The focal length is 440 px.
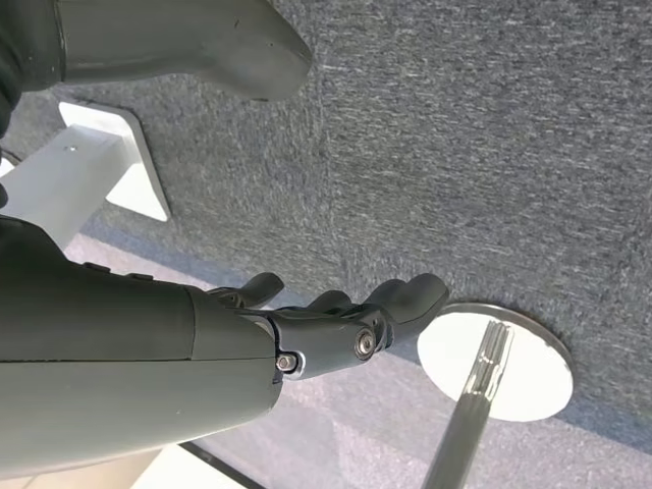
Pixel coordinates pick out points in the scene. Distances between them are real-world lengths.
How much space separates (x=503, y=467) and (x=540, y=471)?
0.292ft

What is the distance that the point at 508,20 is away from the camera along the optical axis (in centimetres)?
52.6

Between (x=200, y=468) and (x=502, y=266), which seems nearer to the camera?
(x=502, y=266)

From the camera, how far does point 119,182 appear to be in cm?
111.0

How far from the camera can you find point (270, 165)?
0.858m

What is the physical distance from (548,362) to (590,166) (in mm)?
363

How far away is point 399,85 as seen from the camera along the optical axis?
0.637 metres

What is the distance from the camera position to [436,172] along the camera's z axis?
2.269 ft

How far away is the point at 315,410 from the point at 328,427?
83mm

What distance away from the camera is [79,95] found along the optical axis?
1.027 m

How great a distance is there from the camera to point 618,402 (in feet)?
2.549

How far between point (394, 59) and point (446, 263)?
1.177 ft

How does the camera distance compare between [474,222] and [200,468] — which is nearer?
[474,222]

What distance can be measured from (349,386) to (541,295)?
622 millimetres

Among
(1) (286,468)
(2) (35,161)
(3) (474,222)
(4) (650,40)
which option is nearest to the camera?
(4) (650,40)

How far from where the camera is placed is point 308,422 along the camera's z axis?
1444mm

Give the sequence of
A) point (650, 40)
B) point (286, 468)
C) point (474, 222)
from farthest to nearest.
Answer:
point (286, 468) → point (474, 222) → point (650, 40)

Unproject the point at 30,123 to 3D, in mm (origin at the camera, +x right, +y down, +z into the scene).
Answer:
(-830, -339, 1214)

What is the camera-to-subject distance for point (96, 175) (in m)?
0.959

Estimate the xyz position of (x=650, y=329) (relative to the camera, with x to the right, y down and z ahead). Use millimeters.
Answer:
(498, 131, 670)

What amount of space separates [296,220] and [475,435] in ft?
1.685

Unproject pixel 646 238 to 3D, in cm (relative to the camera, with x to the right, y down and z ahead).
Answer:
(43.6, -0.7, 59.6)

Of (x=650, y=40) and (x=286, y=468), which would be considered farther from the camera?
(x=286, y=468)
